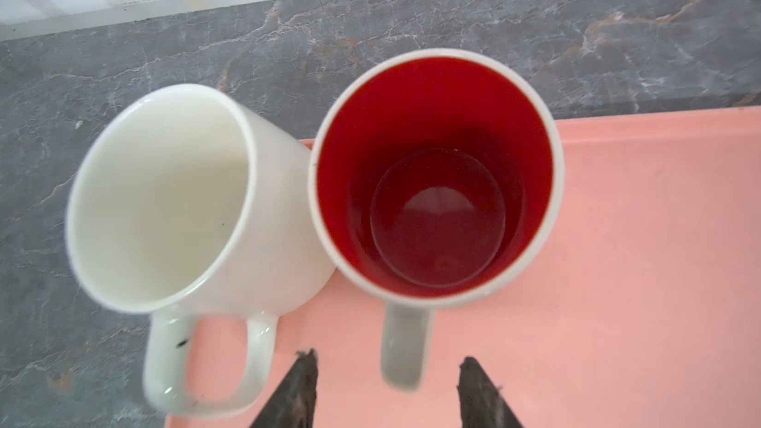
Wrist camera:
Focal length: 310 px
Give the sideways, vertical and forward/back distances from the fingertips to the mug @ (417, 206). (Unit: millimeters)
right by 20 millimetres, up by 2 millimetres and forward by 94 millimetres
how far forward along the tool axis is the pink tray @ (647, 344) relative to the finger tips
(Unit: millimeters)
37 millimetres
How much should the claw move across and up or down to aim at the white handle @ (405, 331) (millimeters)?
right by 7 millimetres and up by 1 millimetre
